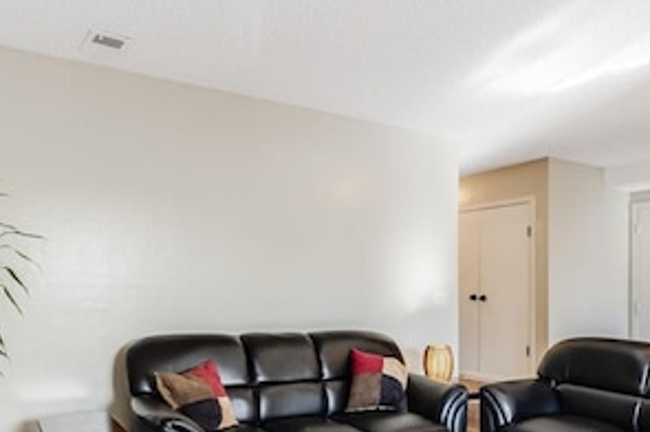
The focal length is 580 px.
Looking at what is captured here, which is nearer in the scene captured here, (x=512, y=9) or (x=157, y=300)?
(x=512, y=9)

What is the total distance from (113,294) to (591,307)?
4767mm

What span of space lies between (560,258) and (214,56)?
401 centimetres

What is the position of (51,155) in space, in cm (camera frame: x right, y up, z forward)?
(-154, 32, 328)

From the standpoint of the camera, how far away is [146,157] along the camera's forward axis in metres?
3.59

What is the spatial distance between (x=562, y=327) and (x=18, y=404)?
15.7ft

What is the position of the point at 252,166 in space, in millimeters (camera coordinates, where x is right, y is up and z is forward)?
(-502, 316, 4024)

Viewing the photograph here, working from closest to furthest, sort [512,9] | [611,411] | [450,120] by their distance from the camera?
[512,9] → [611,411] → [450,120]

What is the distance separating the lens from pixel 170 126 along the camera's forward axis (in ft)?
12.2

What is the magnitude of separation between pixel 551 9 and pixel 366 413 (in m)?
2.35

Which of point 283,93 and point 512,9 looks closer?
point 512,9

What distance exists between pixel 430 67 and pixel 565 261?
10.4 feet

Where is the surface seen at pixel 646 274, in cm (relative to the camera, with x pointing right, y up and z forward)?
(337, -65, 613)

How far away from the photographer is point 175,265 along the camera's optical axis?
3.61 metres

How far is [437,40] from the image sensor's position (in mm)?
3146

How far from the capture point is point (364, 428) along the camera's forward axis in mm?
3112

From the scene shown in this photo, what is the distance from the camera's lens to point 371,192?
461 cm

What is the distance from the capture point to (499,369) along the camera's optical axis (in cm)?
617

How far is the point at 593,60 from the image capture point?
332 centimetres

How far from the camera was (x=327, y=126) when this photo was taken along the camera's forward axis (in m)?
4.42

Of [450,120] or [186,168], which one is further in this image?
[450,120]

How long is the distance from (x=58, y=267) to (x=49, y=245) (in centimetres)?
13

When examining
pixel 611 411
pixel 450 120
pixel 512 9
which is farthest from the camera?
pixel 450 120
